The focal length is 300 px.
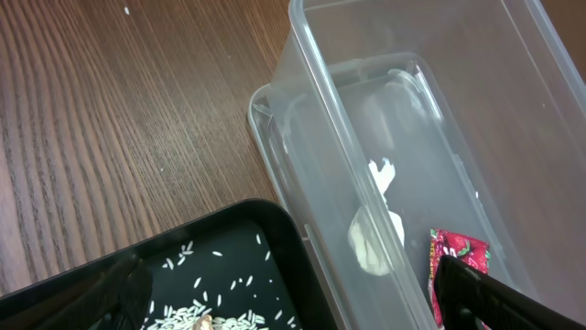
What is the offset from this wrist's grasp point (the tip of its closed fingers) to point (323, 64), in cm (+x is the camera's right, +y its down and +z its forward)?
(1.4, -7.9, 3.9)

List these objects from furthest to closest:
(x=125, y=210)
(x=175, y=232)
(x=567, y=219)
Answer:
(x=567, y=219), (x=125, y=210), (x=175, y=232)

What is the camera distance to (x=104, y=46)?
21.0 centimetres

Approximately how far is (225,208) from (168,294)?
67mm

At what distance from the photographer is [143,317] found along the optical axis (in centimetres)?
9.2

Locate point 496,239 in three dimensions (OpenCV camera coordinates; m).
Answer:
(0.187, 0.068, 0.271)

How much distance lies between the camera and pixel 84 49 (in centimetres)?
20.5

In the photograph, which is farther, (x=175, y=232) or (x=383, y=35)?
(x=383, y=35)

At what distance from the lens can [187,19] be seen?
23.5cm

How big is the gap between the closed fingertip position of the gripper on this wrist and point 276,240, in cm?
10.6

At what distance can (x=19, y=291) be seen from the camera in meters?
0.135

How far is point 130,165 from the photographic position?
0.645 ft

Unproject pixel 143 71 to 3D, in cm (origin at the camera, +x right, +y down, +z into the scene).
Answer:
(-10.9, -6.8, 21.4)

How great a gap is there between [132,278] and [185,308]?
114 mm

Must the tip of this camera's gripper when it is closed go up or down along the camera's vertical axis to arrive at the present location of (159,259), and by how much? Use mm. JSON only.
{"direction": "down", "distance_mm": 25}

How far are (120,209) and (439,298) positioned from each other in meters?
0.184

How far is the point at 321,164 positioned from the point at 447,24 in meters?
0.168

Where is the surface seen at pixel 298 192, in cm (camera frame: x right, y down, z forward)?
(0.3, 2.0, 22.4)

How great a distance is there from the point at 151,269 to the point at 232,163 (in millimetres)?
86

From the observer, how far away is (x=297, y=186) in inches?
8.86

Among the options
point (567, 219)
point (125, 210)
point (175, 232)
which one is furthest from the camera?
point (567, 219)

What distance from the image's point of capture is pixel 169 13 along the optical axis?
232 mm

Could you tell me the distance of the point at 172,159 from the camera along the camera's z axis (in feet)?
0.676

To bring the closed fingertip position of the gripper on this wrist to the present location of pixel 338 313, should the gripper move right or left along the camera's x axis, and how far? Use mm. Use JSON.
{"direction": "right", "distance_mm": 33}

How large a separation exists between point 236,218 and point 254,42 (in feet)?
0.485

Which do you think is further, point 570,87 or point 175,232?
point 570,87

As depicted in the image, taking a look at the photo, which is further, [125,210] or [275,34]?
[275,34]
